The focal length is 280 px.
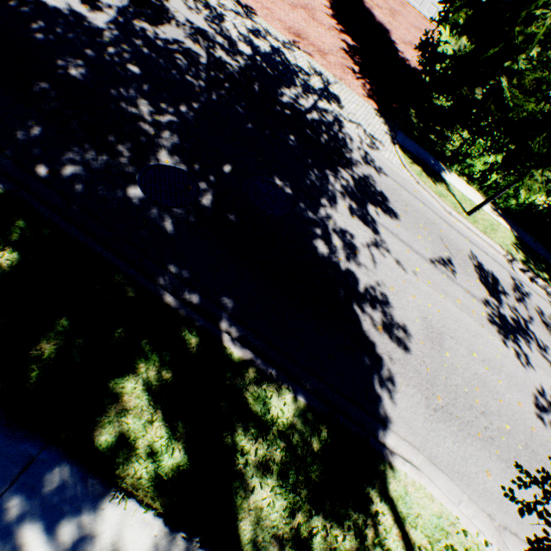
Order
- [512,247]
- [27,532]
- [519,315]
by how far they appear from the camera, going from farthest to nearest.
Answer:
1. [512,247]
2. [519,315]
3. [27,532]

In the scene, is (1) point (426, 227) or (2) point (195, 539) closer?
(2) point (195, 539)

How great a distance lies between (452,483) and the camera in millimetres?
4762

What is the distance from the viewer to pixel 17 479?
271 cm

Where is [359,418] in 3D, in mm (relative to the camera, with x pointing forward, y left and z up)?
(4668, -1422, -2429)

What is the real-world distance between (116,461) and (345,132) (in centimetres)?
1060

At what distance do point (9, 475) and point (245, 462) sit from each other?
2.43 metres

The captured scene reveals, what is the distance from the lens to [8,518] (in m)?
2.57

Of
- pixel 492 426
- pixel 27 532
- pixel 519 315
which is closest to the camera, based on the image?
pixel 27 532

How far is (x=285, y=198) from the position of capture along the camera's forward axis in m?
6.62

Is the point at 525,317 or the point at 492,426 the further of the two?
the point at 525,317

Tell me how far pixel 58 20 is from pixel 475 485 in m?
13.0

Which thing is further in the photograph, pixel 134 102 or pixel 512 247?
pixel 512 247

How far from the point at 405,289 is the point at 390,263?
775 mm

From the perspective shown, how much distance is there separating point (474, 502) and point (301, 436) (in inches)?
139

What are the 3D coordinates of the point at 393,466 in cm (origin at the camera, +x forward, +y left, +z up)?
(438, -187, -303)

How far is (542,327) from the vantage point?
8.84m

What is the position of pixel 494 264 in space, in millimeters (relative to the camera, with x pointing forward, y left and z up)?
(9617, -7649, 376)

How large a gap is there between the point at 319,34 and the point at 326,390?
1589 centimetres

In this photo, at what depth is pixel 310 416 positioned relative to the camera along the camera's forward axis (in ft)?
13.8

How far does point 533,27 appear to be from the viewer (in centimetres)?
870

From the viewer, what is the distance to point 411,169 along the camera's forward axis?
33.9 ft

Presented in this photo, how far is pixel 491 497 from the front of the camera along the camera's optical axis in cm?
495
